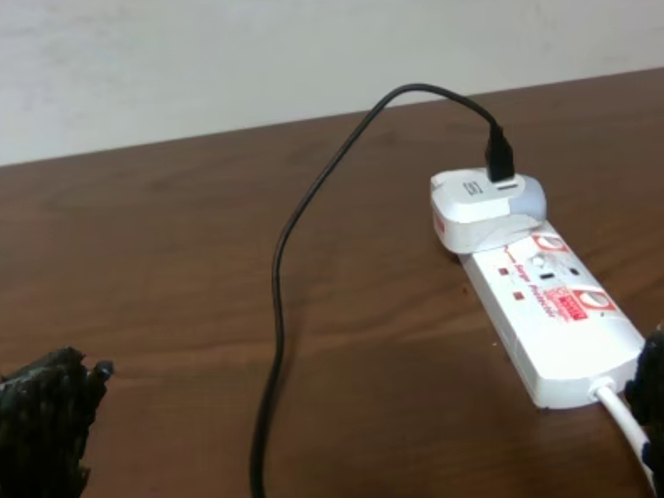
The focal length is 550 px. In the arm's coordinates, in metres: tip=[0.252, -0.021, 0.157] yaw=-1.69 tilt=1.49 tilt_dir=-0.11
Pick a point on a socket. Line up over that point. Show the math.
Socket: pixel (552, 307)
Spot straight below the gripper: below the image
Offset right in the image ≈ 0.096 m
Offset up in the image ≈ 0.165 m
Image right, in the arm's axes = (cos(yaw), sin(yaw)) = (cos(-1.69), sin(-1.69)) = (-0.119, -0.993)
Image up, in the arm's axes = (-sin(yaw), cos(yaw)) = (0.993, -0.119)
Move = offset right * image right + offset up * image up = 0.096 * (-0.119, -0.993) + 0.165 * (0.993, -0.119) = (0.152, -0.115) m
Target = tip + move = (0.252, -0.021) + (0.152, -0.115) = (0.404, -0.136) m
Length of the move = sqrt(0.152^2 + (-0.115)^2) = 0.191 m
Lined up before the move (within 0.02 m)? 0.191 >= 0.02, so no
